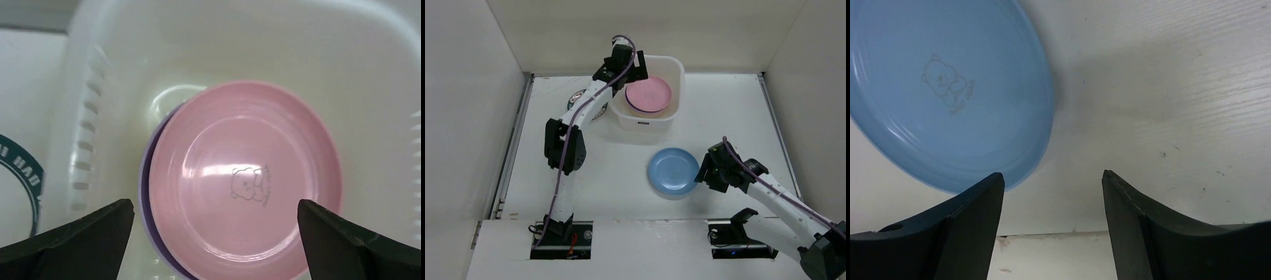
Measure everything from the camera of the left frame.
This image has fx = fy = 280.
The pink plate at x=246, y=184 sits twenty-eight centimetres from the camera.
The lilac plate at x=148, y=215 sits twenty-five centimetres from the camera.
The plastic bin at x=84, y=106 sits seventeen centimetres from the camera.
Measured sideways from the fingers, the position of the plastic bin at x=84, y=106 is eight centimetres to the left.
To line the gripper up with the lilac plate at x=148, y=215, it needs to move seven centimetres to the left.
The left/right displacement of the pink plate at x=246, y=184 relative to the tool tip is two centimetres to the right.
